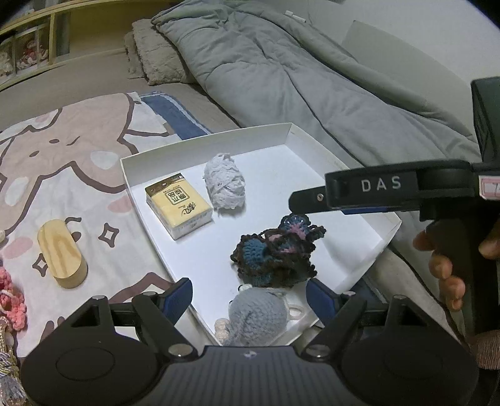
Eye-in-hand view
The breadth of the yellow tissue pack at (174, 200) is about 6 cm.
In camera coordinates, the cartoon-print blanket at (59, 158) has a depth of 29 cm.
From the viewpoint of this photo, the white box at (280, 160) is 41 cm away.
